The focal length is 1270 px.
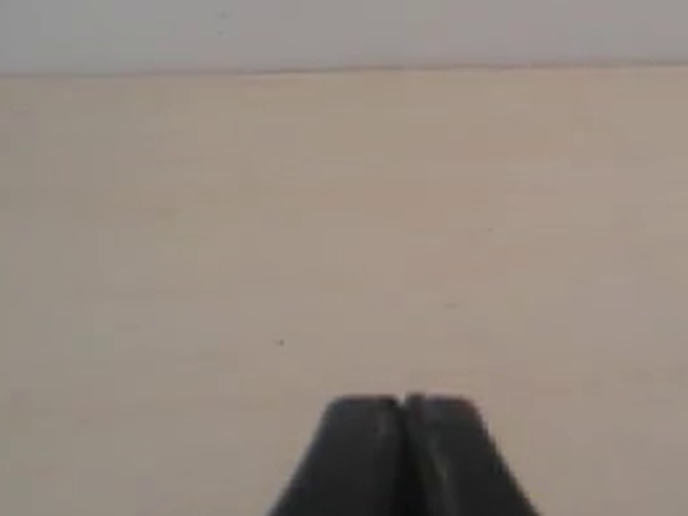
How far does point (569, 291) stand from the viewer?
0.513 meters

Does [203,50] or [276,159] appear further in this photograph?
[203,50]

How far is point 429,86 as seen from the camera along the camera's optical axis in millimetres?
685

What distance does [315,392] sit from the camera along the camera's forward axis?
0.461m

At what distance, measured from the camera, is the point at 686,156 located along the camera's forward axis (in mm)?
613

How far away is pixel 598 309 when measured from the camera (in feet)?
1.649

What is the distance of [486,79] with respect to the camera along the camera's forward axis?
2.269 ft

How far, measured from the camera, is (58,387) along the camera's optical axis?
0.466 m

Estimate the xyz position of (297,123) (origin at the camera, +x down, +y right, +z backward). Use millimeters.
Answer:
(-69, -24, -646)

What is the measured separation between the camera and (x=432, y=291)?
515 mm

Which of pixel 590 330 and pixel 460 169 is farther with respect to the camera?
pixel 460 169

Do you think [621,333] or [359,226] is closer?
[621,333]

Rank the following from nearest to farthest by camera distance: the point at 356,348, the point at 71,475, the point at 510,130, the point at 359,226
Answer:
the point at 71,475
the point at 356,348
the point at 359,226
the point at 510,130

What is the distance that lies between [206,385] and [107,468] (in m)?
0.051

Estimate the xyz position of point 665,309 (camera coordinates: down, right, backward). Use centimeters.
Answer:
(2.0, 12.7, -50.2)

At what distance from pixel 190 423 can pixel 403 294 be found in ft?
0.357

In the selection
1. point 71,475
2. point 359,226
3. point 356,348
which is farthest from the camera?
point 359,226

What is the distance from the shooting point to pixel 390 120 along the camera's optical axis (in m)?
0.648

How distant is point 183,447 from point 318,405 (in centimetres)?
4.9

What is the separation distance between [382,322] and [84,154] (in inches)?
7.92

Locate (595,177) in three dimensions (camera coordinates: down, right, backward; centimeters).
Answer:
(-3.8, 11.9, -59.6)

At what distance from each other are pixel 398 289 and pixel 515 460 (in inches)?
4.28

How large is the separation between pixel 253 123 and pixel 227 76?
0.201 ft
